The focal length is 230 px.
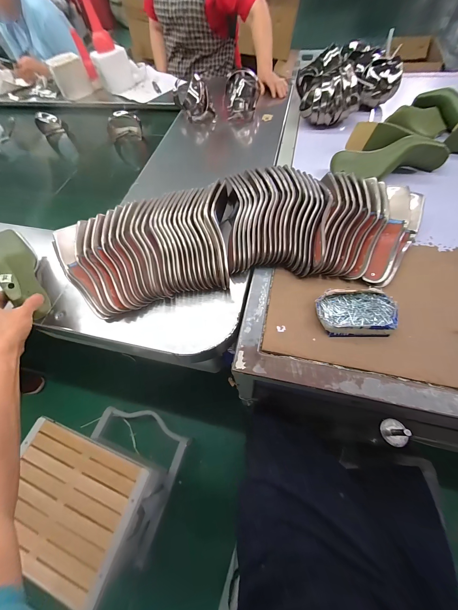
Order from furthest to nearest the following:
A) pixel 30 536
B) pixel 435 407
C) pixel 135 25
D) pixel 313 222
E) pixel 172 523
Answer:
pixel 135 25
pixel 172 523
pixel 30 536
pixel 313 222
pixel 435 407

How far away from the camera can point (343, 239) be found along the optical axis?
438 millimetres

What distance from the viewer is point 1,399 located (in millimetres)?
289

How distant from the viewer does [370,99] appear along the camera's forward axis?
2.235ft

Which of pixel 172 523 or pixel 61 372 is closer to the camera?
pixel 172 523

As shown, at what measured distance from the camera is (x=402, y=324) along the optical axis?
1.613 ft

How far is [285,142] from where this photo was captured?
26.40 inches

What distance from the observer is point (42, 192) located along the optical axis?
52.81 inches

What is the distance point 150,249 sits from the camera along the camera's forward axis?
1.464 ft

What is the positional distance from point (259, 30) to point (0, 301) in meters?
1.199

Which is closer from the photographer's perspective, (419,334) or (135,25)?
(419,334)

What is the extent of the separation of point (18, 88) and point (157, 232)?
1.194 meters

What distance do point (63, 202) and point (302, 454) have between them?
1.774 metres

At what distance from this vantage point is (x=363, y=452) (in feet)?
2.127

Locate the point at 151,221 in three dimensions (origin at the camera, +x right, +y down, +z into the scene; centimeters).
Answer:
(-15.9, -17.1, 46.3)

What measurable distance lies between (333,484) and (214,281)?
51.3cm

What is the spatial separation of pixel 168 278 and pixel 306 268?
262 millimetres

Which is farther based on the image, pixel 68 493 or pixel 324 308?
pixel 68 493

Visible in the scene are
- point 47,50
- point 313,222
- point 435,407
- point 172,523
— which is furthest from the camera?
point 47,50

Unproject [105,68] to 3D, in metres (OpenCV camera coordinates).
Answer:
(-0.471, -0.902, 0.861)

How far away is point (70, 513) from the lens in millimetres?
570

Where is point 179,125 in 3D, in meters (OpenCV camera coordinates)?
(-0.190, -0.682, 0.856)

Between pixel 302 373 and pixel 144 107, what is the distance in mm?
1116
